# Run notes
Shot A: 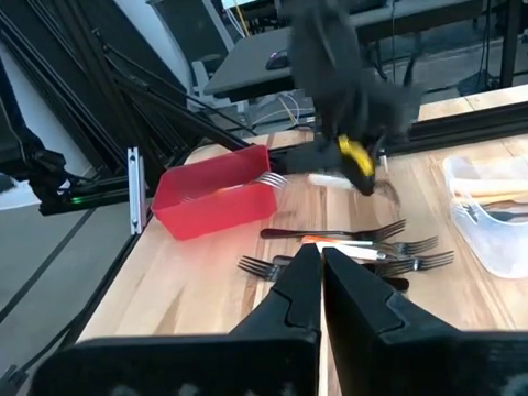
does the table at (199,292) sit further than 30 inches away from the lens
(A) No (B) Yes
(A)

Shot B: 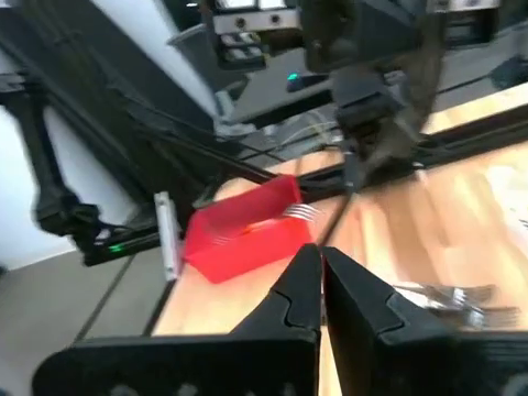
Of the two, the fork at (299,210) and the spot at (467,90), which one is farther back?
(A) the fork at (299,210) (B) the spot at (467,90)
(B)

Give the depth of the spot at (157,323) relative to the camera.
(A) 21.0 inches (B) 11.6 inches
(A)

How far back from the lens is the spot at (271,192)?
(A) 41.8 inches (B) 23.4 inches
(B)

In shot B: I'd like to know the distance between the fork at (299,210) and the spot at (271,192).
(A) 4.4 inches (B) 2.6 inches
(A)

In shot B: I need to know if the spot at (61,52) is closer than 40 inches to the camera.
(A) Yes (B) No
(A)

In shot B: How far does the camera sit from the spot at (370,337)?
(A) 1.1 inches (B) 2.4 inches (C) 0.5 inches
(B)

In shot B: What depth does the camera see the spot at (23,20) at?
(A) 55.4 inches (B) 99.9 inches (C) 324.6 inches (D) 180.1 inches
(B)

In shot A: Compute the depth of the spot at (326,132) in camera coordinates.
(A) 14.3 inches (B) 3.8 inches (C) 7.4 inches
(A)

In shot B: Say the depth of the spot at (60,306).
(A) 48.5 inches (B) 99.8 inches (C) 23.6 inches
(B)

